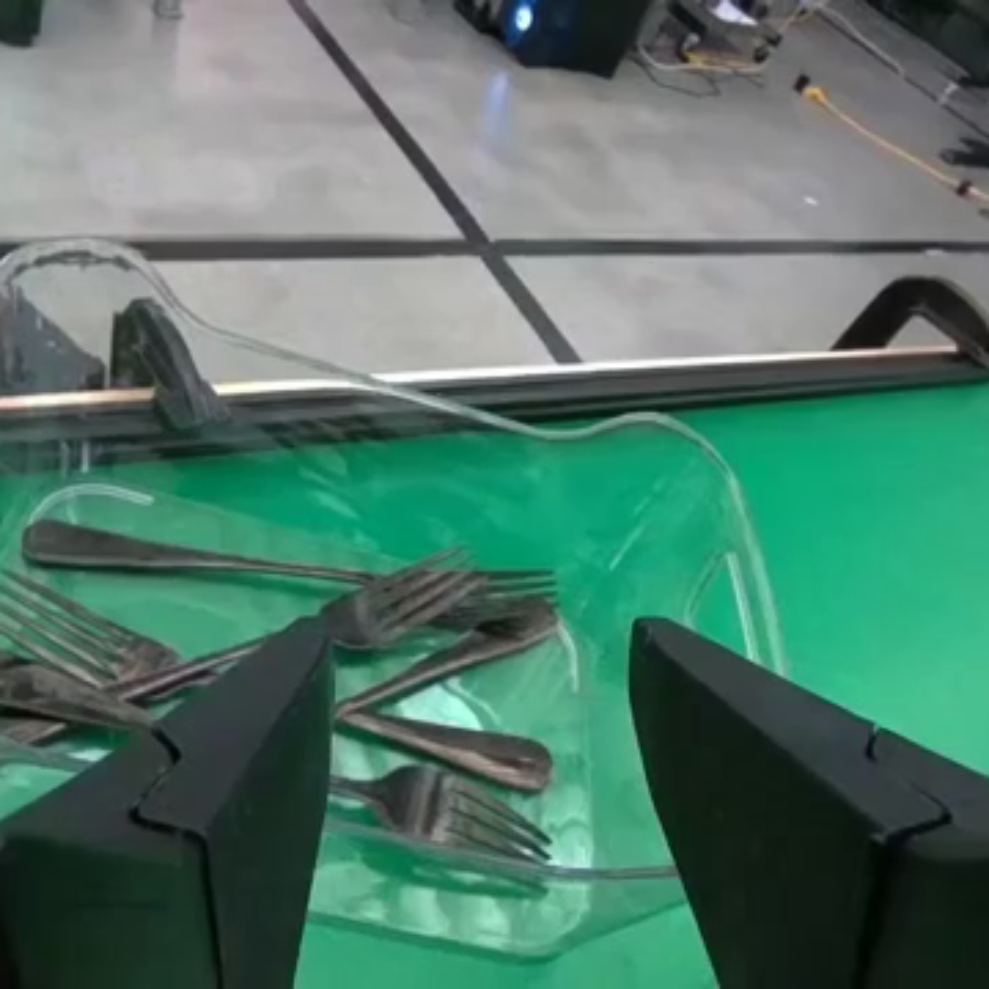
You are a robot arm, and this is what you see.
How much farther forward along the tool axis is the dark metal fork near 438,809 than the fingertips, in cm?

Around 15.2cm to go.

by how far is the dark metal fork near 438,809 above or below the gripper axis in the wrist cam image
(in cm)

Go 14.5cm down.

